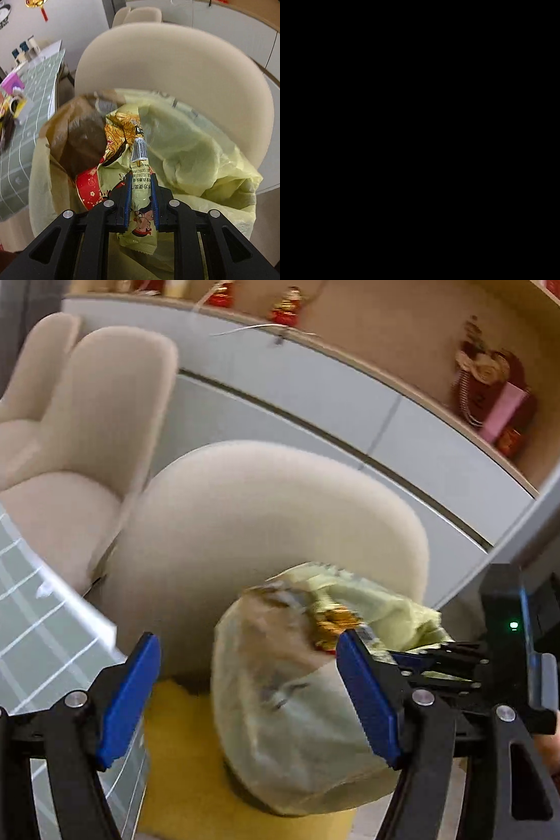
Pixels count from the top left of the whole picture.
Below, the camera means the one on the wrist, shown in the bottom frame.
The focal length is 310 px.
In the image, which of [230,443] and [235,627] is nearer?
[235,627]

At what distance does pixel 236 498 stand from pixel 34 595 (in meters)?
0.211

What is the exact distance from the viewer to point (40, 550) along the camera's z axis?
594 mm

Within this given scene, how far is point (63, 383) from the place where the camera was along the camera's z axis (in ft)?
1.987

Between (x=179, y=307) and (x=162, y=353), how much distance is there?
226mm

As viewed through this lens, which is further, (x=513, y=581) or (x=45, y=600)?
(x=45, y=600)

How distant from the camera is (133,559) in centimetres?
27.2

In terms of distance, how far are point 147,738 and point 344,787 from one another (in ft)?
0.912

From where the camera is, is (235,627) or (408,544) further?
(408,544)

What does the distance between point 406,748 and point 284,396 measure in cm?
77.2

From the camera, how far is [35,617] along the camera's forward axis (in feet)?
0.661

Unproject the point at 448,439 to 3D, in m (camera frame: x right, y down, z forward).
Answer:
(0.390, -0.271, 0.599)

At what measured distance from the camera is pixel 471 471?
2.017 ft

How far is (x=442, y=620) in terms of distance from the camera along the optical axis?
65.74 inches

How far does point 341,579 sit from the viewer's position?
0.319m

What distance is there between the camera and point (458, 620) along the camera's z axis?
1.735m

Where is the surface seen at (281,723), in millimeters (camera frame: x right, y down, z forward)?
(3, 115, 199)
